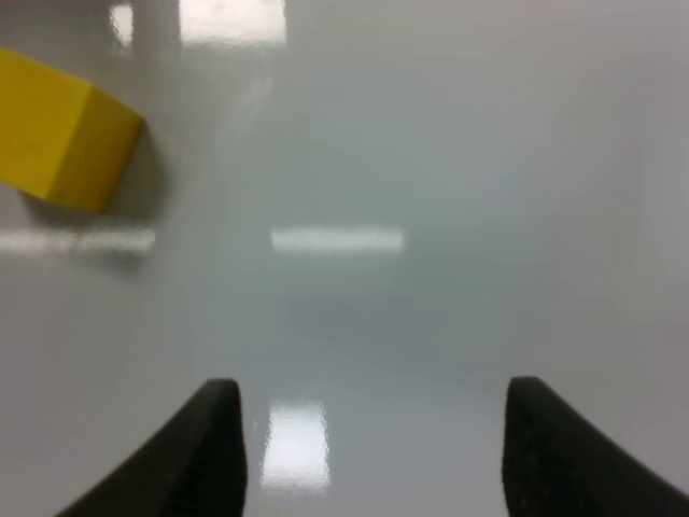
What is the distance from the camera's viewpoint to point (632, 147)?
270 mm

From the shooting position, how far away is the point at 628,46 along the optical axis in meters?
0.26

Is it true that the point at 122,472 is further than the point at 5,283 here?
No

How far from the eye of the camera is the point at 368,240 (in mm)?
258

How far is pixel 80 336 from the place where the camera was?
9.72 inches

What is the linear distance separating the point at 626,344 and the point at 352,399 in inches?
4.62

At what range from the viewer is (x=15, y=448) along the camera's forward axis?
24.5cm

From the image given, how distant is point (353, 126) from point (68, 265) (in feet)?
0.39

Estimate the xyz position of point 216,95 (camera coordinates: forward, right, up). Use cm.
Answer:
(25.0, -4.9, 6.2)

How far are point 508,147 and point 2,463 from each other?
0.23 meters

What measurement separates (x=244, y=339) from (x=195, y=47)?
0.369ft

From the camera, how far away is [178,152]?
0.25 meters

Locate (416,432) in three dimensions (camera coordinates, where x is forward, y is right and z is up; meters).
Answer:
(0.268, 0.028, -0.071)

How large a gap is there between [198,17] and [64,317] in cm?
12.3

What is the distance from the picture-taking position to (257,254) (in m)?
0.25

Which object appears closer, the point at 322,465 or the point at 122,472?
the point at 122,472

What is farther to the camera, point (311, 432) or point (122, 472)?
point (311, 432)

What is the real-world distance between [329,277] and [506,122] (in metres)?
0.09

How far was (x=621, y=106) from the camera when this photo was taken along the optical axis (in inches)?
10.51

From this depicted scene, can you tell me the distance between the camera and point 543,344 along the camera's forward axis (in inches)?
10.73

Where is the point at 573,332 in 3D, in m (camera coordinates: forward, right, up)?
(0.273, 0.094, -0.030)
